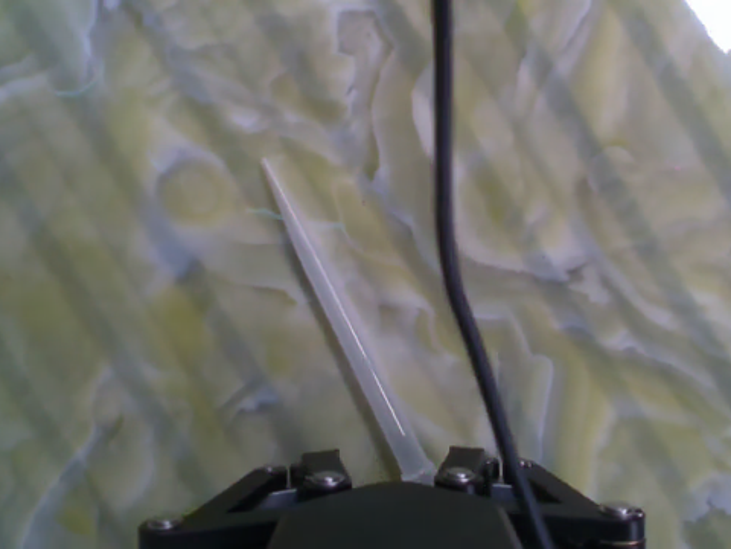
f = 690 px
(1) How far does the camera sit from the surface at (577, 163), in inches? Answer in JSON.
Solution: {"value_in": 10.4}
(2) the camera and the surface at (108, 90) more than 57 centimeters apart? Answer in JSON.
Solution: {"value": false}
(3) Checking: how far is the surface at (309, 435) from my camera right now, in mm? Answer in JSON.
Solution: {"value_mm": 276}
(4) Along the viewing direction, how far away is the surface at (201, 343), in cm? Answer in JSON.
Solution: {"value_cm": 27.6}
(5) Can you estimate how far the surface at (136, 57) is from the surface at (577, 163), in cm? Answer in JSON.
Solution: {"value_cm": 17.6}
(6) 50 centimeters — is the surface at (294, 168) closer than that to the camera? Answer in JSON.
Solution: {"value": true}
